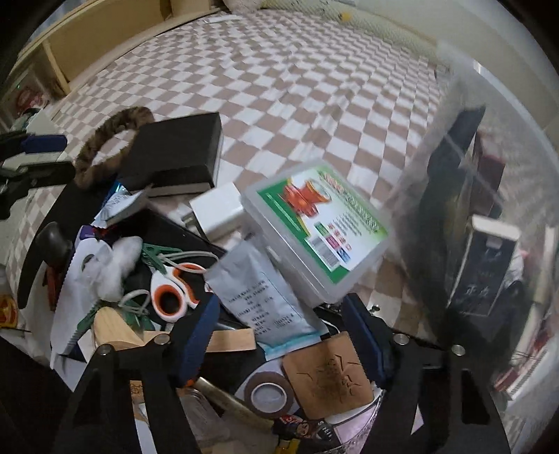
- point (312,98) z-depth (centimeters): 30.9
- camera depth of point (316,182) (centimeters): 16.4
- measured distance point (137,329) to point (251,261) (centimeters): 13.1
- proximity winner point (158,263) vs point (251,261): point (251,261)
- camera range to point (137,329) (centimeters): 15.5
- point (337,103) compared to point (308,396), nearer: point (308,396)
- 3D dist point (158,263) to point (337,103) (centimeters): 35.6
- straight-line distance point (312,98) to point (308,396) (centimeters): 41.1
